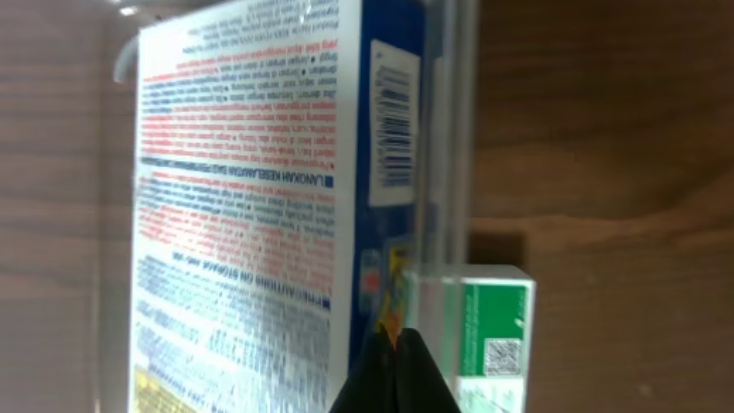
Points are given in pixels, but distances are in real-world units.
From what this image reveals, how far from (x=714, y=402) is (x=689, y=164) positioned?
105 mm

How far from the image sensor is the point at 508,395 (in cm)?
16.6

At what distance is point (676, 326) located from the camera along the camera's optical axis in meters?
0.189

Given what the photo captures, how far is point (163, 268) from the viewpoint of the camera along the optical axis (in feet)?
0.465

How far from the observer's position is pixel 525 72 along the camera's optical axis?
0.180 metres

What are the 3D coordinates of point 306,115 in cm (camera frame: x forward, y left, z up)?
(11.0, 1.4, 2.2)

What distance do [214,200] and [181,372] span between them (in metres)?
0.054

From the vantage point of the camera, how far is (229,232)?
12.6 cm

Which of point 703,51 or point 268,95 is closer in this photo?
point 268,95

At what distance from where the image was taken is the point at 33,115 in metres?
0.180

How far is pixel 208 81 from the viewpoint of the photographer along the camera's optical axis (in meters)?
0.129

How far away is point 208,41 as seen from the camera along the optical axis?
0.128 m

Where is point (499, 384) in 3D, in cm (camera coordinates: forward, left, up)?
(16.5, -4.9, -6.5)

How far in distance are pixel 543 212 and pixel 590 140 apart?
0.035m

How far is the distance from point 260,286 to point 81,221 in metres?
0.105

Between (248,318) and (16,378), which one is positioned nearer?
(248,318)

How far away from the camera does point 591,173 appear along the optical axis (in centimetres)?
18.4

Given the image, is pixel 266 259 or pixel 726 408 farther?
pixel 726 408

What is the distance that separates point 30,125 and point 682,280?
270mm

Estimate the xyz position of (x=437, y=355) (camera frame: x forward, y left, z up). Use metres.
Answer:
(0.179, -0.028, -0.058)

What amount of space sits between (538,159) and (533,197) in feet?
0.051
